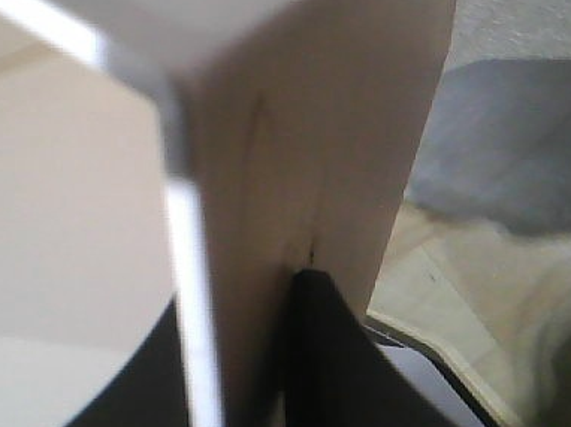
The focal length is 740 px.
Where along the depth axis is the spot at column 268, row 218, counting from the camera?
10.4 cm
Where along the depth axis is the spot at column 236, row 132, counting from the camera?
8.2 cm
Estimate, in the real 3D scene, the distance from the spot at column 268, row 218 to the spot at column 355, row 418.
3.4 cm
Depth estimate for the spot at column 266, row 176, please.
9.9 cm
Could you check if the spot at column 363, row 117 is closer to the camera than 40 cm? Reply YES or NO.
YES
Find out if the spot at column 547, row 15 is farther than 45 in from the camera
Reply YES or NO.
NO
